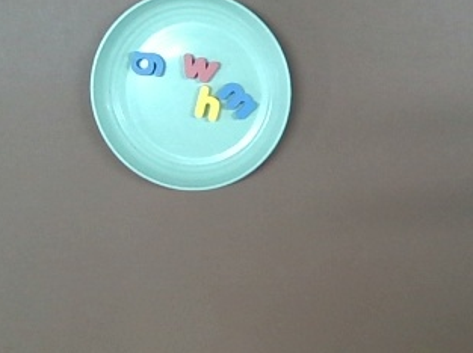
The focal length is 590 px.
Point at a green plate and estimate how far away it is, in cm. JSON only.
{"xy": [188, 80], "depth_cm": 60.4}
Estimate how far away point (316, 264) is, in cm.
66.0
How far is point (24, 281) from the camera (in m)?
0.64
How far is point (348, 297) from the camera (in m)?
0.67
